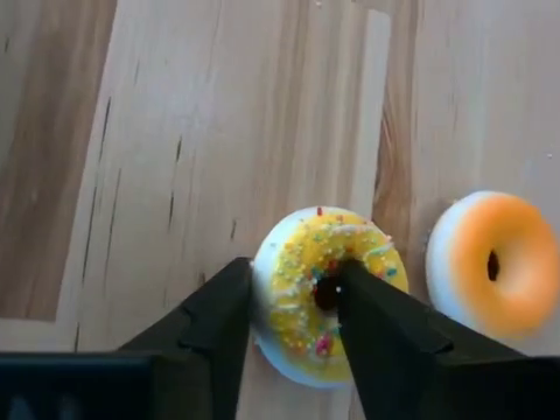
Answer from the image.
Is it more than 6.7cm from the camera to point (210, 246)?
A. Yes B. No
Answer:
A.
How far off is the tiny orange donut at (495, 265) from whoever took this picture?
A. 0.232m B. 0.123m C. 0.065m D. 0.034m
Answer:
B.
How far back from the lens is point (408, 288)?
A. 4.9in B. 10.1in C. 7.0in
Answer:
A.
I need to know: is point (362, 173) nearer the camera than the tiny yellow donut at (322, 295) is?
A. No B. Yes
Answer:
A.
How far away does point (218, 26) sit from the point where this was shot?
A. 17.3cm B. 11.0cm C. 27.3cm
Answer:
B.
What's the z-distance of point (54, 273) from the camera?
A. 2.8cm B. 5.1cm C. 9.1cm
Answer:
C.
